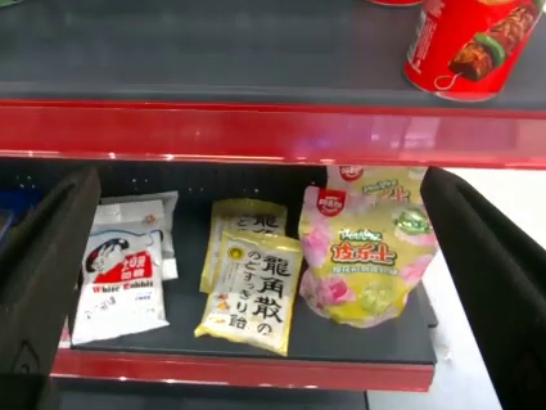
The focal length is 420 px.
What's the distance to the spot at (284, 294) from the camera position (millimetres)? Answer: 641 millimetres.
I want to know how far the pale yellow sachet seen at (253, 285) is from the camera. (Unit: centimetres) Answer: 64 centimetres.
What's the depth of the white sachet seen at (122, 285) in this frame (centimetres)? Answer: 61 centimetres.
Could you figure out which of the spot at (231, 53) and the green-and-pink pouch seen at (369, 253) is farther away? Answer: The green-and-pink pouch seen at (369, 253).
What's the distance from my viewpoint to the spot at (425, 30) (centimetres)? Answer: 28 centimetres.
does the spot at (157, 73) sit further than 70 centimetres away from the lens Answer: No.
